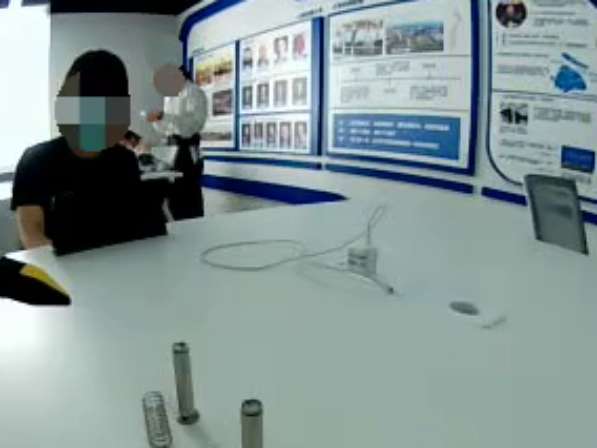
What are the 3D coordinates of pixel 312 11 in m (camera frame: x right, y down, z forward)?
(0.112, -1.636, 3.108)

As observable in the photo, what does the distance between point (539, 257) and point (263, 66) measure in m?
3.268

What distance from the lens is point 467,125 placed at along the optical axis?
7.535 feet

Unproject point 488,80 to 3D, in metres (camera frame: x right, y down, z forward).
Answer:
(1.002, -0.810, 2.150)

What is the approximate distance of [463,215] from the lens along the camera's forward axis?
1230mm

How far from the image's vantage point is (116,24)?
4344 millimetres

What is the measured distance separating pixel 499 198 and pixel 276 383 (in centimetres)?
218.6

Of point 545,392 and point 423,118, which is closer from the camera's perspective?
point 545,392

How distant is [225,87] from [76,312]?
13.049 feet

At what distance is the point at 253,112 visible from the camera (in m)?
3.861

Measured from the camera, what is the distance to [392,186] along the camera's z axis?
2781 millimetres

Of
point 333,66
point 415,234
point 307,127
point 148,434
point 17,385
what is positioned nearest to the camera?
point 148,434

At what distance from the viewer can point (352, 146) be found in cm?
300.8

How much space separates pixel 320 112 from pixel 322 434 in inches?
121.60

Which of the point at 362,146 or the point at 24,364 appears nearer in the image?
the point at 24,364

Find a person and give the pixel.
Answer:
[89, 150]

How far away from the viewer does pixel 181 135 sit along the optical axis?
2.752 metres

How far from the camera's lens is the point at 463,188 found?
2378mm
